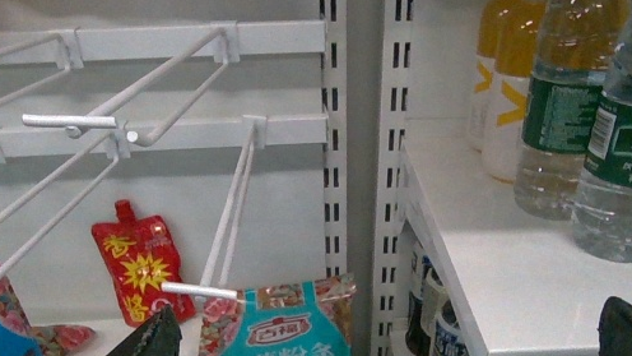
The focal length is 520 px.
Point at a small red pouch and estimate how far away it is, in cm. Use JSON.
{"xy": [138, 248], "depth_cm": 62.7}
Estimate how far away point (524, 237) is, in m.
0.411
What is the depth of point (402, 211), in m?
0.646
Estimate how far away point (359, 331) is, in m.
0.761
